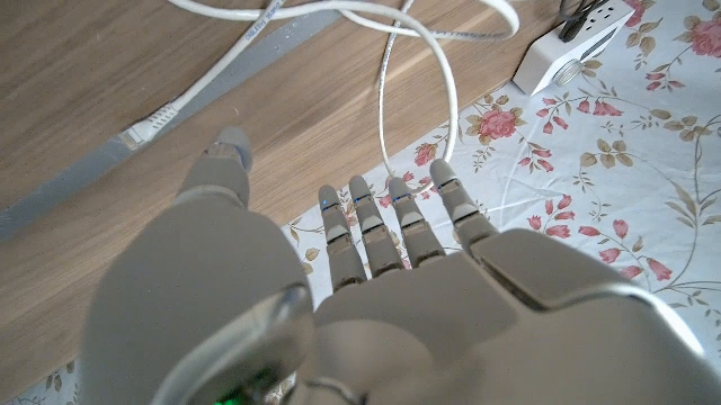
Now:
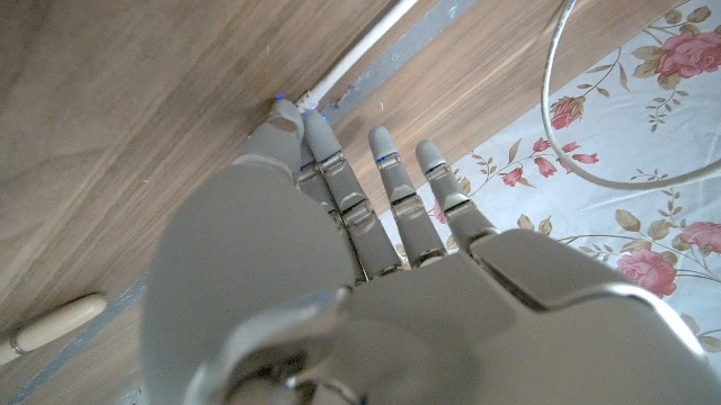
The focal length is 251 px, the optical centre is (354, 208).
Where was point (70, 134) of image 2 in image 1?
out of view
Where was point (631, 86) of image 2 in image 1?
[464, 140]
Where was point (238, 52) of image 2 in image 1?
[61, 33]
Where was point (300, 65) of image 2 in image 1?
[133, 59]
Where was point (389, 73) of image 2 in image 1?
[233, 85]
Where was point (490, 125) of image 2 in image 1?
[367, 156]
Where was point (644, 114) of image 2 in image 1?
[471, 160]
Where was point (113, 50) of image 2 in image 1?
out of view
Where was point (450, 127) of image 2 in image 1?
[322, 149]
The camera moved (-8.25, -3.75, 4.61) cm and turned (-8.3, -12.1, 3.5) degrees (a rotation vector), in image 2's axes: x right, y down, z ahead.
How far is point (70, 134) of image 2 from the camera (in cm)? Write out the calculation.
Same point in image 1: out of view, so can't triangulate
Depth ≈ 9.7 cm
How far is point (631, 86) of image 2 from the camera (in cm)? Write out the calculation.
Same point in image 1: (464, 140)
Lens distortion: small, but non-square pixels can throw off triangulation
Depth ≈ 31.1 cm
